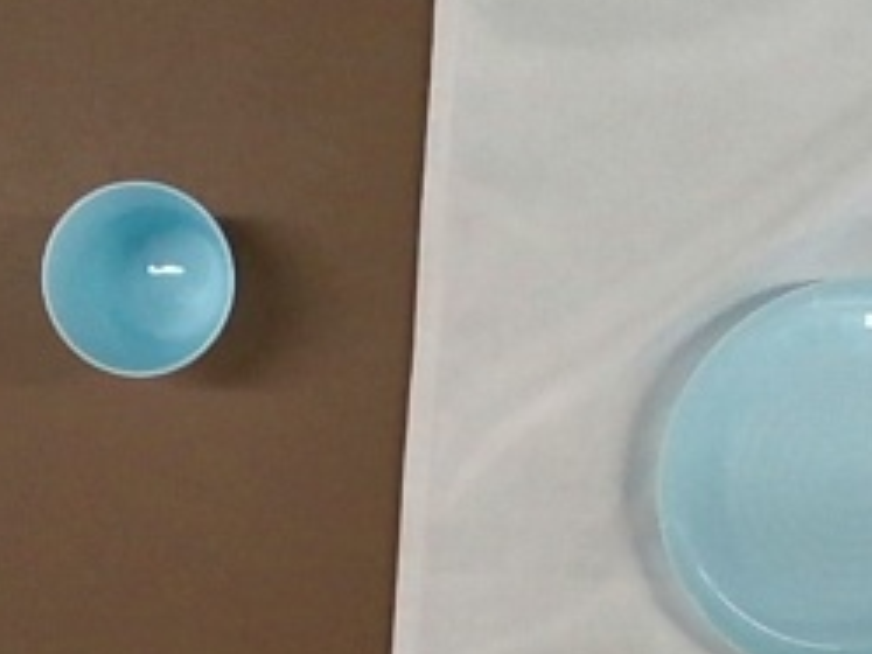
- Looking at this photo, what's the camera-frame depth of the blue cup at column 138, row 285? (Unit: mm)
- The depth of the blue cup at column 138, row 285 is 600mm.
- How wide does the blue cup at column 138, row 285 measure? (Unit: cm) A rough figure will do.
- Measured across, the blue cup at column 138, row 285 comes to 9cm.
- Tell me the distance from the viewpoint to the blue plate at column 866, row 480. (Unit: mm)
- From the lens, the blue plate at column 866, row 480 is about 611mm away.
